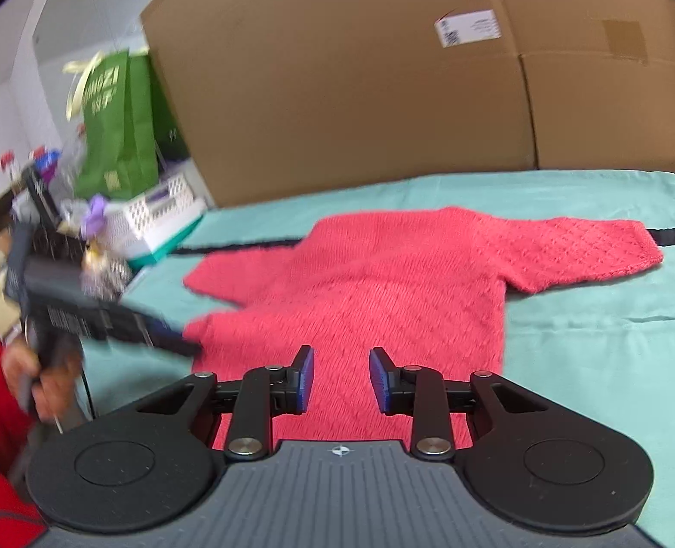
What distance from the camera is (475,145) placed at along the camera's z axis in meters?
0.41

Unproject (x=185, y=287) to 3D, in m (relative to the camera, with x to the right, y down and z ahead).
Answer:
(-0.223, 0.019, 0.433)

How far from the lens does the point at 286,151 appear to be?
550mm

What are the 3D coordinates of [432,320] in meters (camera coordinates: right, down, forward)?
(0.067, 0.033, 0.219)

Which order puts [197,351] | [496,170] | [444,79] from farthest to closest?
[496,170]
[444,79]
[197,351]

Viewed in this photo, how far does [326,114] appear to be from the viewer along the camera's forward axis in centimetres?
47.5

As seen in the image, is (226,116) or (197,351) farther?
(226,116)

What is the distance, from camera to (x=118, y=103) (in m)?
0.51

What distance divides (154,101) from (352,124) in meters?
0.51

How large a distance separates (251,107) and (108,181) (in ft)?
1.23

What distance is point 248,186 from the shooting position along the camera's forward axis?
640 millimetres

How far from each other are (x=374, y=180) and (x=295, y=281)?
0.906 feet

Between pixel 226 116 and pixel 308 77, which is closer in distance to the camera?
pixel 308 77

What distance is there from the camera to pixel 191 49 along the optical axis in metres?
0.47

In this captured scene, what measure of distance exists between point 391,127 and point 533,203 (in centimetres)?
24.0

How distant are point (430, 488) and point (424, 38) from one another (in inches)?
18.65

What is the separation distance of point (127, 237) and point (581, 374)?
80.7 centimetres

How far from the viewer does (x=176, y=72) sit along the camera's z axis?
0.52 m

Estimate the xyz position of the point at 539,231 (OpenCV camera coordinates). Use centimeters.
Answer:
(18.9, -4.1, 25.8)

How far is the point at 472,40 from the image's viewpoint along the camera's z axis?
31.3 cm

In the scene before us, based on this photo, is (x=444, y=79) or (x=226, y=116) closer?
(x=444, y=79)

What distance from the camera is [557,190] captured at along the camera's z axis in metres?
0.33

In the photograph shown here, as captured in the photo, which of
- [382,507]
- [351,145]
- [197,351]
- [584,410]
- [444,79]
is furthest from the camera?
[351,145]
